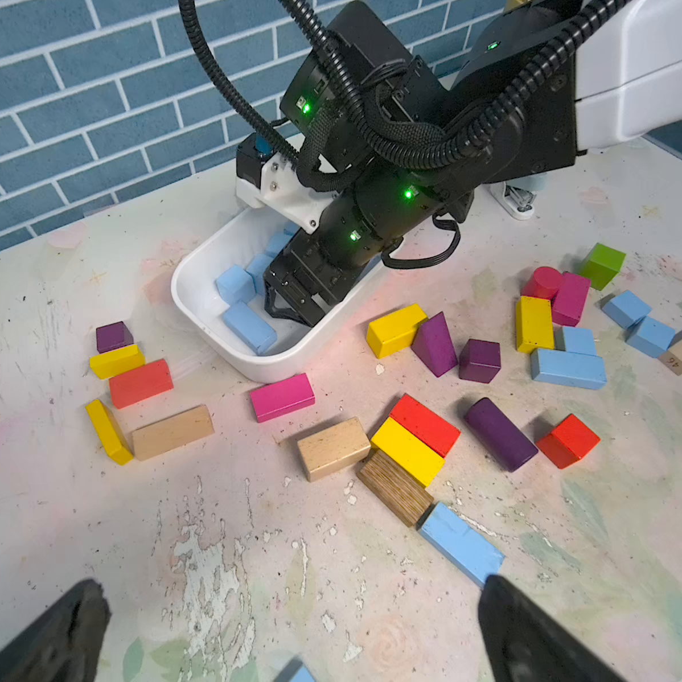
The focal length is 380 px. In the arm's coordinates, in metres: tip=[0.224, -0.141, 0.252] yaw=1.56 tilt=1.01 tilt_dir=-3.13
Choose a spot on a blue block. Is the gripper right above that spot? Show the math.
Blue block: at (558, 367)
Going straight down, the gripper lands at: (300, 602)
Offset right in the picture ≈ 0.254 m
Offset up in the picture ≈ 0.183 m
Picture right, in the arm's axes = (cos(yaw), sin(yaw)) = (cos(1.56), sin(1.56)) = (0.011, 1.000)
Picture up, in the arm's axes = (-sin(yaw), cos(yaw)) = (-1.000, 0.011)
Move = offset right × picture right + offset up × picture up = 0.254 × (0.011, 1.000) + 0.183 × (-1.000, 0.011) = (-0.180, 0.256) m
Goal = tip + move = (0.224, -0.141) + (-0.180, 0.256) = (0.044, 0.115) m
Distance to move = √((-0.180)² + 0.256²) = 0.313 m
Lined up (within 0.02 m)? 0.313 ≥ 0.02, so no
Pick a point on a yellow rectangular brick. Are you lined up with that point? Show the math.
Yellow rectangular brick: at (390, 332)
Going straight down, the gripper lands at: (300, 602)
Offset right in the picture ≈ 0.096 m
Offset up in the picture ≈ 0.219 m
Picture right, in the arm's axes = (cos(yaw), sin(yaw)) = (cos(1.56), sin(1.56)) = (0.011, 1.000)
Picture up, in the arm's axes = (-sin(yaw), cos(yaw)) = (-1.000, 0.011)
Move = offset right × picture right + offset up × picture up = 0.096 × (0.011, 1.000) + 0.219 × (-1.000, 0.011) = (-0.218, 0.098) m
Goal = tip + move = (0.224, -0.141) + (-0.218, 0.098) = (0.006, -0.043) m
Distance to move = √((-0.218)² + 0.098²) = 0.239 m
Lined up (within 0.02 m)? 0.239 ≥ 0.02, so no
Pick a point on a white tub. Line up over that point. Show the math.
White tub: at (246, 232)
Going straight down, the gripper lands at: (300, 602)
Offset right in the picture ≈ -0.055 m
Offset up in the picture ≈ 0.336 m
Picture right, in the arm's axes = (cos(yaw), sin(yaw)) = (cos(1.56), sin(1.56)) = (0.011, 1.000)
Picture up, in the arm's axes = (-sin(yaw), cos(yaw)) = (-1.000, 0.011)
Move = offset right × picture right + offset up × picture up = -0.055 × (0.011, 1.000) + 0.336 × (-1.000, 0.011) = (-0.337, -0.051) m
Goal = tip + move = (0.224, -0.141) + (-0.337, -0.051) = (-0.113, -0.192) m
Distance to move = √((-0.337)² + (-0.051)²) = 0.341 m
Lined up to begin with (within 0.02 m)? 0.341 ≥ 0.02, so no
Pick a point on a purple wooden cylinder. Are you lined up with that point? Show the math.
Purple wooden cylinder: at (497, 431)
Going straight down, the gripper lands at: (300, 602)
Offset right in the picture ≈ 0.174 m
Offset up in the picture ≈ 0.119 m
Picture right, in the arm's axes = (cos(yaw), sin(yaw)) = (cos(1.56), sin(1.56)) = (0.011, 1.000)
Picture up, in the arm's axes = (-sin(yaw), cos(yaw)) = (-1.000, 0.011)
Move = offset right × picture right + offset up × picture up = 0.174 × (0.011, 1.000) + 0.119 × (-1.000, 0.011) = (-0.117, 0.175) m
Goal = tip + move = (0.224, -0.141) + (-0.117, 0.175) = (0.107, 0.034) m
Distance to move = √((-0.117)² + 0.175²) = 0.211 m
Lined up (within 0.02 m)? 0.211 ≥ 0.02, so no
